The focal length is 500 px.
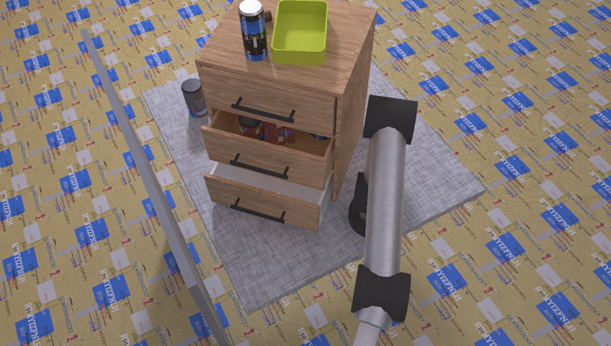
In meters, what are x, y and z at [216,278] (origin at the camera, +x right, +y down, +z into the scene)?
(-0.391, 0.463, 2.196)

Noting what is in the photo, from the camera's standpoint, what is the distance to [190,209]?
2399 mm

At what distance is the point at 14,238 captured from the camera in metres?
2.327

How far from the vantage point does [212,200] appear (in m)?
1.433

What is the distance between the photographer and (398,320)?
1.065 m

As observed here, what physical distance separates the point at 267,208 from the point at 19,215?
1.642 meters

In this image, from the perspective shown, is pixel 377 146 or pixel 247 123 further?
pixel 247 123

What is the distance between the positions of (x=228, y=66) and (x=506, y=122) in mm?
1978

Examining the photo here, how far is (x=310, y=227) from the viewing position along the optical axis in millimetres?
1364

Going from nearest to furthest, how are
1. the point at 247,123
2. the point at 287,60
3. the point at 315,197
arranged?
the point at 287,60 → the point at 247,123 → the point at 315,197

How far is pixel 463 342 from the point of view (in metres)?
2.021

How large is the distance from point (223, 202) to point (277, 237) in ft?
0.607

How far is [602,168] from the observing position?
249.2 centimetres

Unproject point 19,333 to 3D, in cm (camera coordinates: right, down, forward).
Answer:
(-118.8, 66.5, 207.4)

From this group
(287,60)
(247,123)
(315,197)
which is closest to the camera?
(287,60)

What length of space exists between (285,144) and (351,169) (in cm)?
24.9

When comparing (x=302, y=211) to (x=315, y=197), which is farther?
(x=315, y=197)

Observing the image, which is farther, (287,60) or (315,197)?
(315,197)

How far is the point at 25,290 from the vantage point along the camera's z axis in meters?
2.181

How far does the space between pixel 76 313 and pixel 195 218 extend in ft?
2.106

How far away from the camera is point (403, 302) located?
1.043 metres

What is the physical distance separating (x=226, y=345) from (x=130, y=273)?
103.9 centimetres

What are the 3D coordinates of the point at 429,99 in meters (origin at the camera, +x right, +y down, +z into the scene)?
(0.690, -0.410, 2.777)
